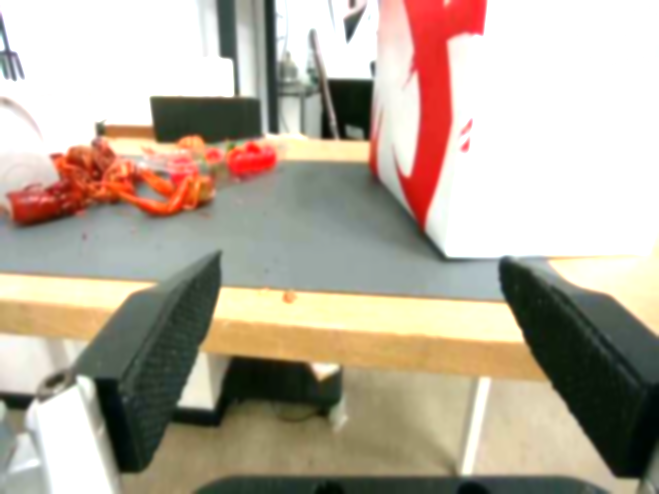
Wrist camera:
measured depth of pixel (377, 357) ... 20.9 cm
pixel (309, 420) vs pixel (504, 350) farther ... pixel (309, 420)
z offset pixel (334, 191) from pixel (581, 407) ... 36.9 cm
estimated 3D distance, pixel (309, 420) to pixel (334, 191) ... 97.5 cm
